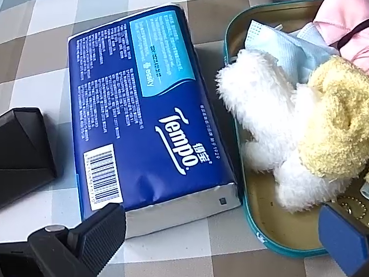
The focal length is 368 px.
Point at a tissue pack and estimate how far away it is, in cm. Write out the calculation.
Location: (147, 118)
Edges: (73, 142), (209, 105)
Size in the image = √((209 − 73)² + (142 − 105)²) = 141 px
Actual size ≈ 8.9 cm
Distance = focal length × actual size ÷ size in the image = 368 × 8.9 ÷ 141 = 23.2 cm
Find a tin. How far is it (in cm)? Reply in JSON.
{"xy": [258, 228], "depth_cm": 21.4}
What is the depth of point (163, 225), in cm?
23.3
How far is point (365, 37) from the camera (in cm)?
25.7
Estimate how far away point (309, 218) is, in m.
0.237
